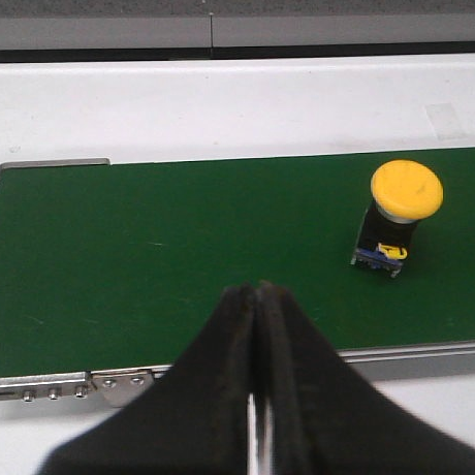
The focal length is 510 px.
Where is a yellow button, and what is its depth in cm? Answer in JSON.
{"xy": [408, 190], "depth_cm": 27.8}
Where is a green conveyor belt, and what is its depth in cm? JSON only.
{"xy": [109, 260], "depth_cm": 32.3}
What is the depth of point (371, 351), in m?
0.30
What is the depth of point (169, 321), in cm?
30.1
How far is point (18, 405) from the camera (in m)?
0.34
